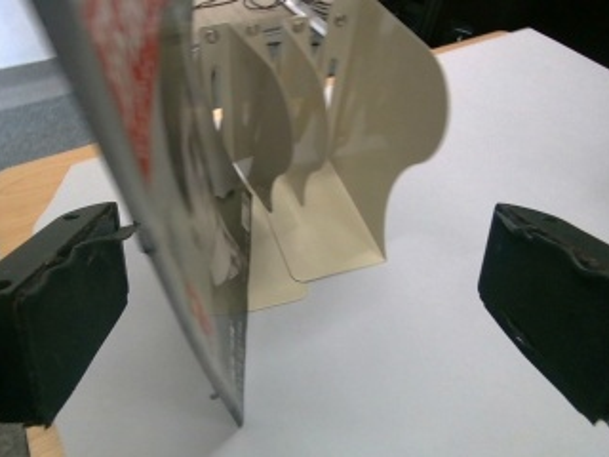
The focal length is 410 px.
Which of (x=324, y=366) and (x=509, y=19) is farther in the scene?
(x=509, y=19)

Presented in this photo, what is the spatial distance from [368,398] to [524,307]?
0.232 meters

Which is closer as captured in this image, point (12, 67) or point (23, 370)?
point (23, 370)

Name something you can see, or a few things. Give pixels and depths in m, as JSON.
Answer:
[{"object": "rack", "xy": [349, 143], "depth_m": 0.388}]

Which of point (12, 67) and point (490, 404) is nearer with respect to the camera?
point (490, 404)

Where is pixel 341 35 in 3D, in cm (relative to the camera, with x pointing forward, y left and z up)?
(33.7, -3.0, 15.7)

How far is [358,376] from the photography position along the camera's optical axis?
302 mm

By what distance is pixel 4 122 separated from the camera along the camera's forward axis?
140.1cm

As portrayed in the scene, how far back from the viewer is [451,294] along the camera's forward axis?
0.353 meters

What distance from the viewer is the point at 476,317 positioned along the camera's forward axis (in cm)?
34.1

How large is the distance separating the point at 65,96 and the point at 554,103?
1619 millimetres

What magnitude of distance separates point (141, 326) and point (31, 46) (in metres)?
1.686

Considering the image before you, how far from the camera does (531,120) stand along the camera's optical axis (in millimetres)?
521

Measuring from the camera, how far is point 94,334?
0.079 m

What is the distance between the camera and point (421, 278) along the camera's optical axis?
360mm

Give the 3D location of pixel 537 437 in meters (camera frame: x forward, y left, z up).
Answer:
(0.289, -0.158, -0.142)

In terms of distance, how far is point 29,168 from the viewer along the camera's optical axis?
0.421m

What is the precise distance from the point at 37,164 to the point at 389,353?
40.3 centimetres
